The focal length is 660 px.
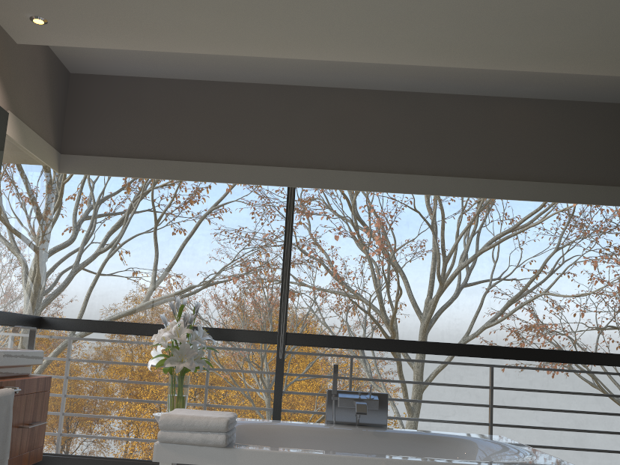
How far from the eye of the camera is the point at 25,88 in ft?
14.4

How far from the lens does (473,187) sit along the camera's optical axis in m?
5.09

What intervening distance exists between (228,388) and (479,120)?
15.6ft

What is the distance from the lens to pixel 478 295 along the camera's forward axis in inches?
266

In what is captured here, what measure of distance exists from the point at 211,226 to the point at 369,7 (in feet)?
13.1

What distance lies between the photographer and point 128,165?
5.07 metres

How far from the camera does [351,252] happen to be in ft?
22.8

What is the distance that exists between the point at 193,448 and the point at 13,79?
2.71 m

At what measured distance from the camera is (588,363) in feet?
16.1

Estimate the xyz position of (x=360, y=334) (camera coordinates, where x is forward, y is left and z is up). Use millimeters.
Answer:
(6599, -501, -1013)

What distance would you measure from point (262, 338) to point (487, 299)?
286 centimetres

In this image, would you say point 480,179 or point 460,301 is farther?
point 460,301

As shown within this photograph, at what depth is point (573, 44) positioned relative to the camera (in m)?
3.89

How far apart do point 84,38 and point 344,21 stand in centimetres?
163

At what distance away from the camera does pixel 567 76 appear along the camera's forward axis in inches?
189

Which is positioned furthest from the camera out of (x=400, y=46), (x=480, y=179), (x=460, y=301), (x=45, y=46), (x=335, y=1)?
(x=460, y=301)

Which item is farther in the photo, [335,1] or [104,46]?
[104,46]

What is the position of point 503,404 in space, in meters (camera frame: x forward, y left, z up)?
(6.44, -1.87, -1.66)

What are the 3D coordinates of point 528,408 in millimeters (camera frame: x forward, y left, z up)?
(8077, -2634, -2127)

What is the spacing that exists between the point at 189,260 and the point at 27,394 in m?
3.55

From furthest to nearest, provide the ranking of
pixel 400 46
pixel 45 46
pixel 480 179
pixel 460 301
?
pixel 460 301, pixel 480 179, pixel 45 46, pixel 400 46

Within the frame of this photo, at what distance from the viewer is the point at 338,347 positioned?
4896 mm

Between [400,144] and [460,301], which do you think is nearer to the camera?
[400,144]
